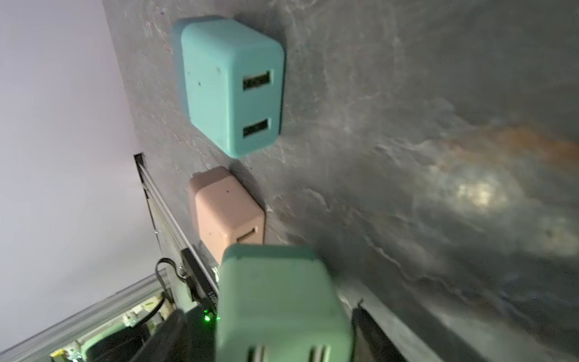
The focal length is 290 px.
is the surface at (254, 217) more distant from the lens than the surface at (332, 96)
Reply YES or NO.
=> YES
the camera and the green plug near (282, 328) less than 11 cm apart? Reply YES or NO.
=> YES
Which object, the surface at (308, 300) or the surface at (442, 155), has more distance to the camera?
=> the surface at (308, 300)
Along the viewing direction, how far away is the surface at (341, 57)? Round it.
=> 8 cm
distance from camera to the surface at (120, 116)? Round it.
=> 43 cm
